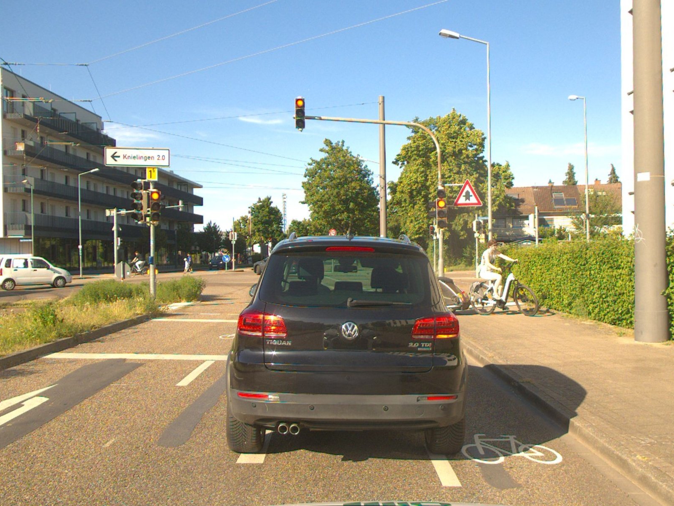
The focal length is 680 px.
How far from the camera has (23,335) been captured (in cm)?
1139

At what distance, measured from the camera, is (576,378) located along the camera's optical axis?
25.6 ft

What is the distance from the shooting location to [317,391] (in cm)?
461

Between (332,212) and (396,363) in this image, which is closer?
(396,363)

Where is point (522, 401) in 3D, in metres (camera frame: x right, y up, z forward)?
(2.04, -1.56, 7.41)

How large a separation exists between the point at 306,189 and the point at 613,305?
192 ft

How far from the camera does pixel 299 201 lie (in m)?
70.1

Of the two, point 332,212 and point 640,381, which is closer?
point 640,381

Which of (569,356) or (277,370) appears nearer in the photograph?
(277,370)

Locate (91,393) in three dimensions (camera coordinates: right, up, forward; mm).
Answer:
(-2698, -1467, 7588)

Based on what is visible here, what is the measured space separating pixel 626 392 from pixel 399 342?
356 centimetres

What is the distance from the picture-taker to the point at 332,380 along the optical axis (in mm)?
4614

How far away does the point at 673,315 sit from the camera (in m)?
11.0

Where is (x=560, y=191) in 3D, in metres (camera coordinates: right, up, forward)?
(24.85, 6.52, 74.65)

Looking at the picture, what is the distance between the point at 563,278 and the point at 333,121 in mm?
7813

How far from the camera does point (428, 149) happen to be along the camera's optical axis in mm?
50291

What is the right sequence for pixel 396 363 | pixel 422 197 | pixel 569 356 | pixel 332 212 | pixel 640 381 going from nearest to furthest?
pixel 396 363 < pixel 640 381 < pixel 569 356 < pixel 422 197 < pixel 332 212

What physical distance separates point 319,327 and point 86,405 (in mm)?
3422

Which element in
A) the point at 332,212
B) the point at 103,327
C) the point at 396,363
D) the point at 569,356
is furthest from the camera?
the point at 332,212

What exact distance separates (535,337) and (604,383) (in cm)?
434

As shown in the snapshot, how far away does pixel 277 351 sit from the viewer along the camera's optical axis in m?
4.73

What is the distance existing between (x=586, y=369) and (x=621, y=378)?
0.68 meters

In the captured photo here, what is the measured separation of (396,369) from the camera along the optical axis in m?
4.65
